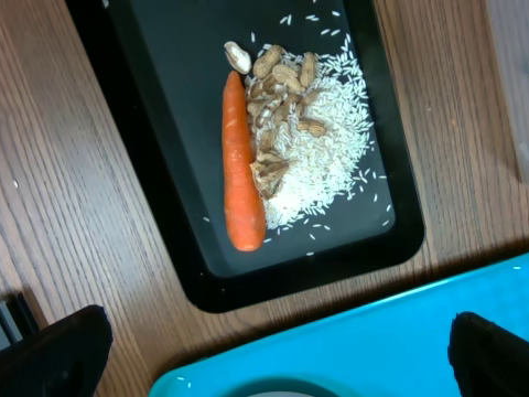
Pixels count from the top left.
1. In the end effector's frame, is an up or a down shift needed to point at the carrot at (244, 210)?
Down
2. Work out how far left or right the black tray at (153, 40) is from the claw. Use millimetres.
Left: 96 mm
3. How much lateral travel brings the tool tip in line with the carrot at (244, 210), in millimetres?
Left: 28 mm
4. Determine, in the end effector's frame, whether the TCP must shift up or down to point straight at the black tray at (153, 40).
Up
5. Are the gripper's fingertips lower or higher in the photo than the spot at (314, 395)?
Higher
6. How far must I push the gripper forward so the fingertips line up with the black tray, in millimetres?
221 mm
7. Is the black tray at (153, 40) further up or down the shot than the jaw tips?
Up
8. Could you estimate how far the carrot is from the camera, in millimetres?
268 mm
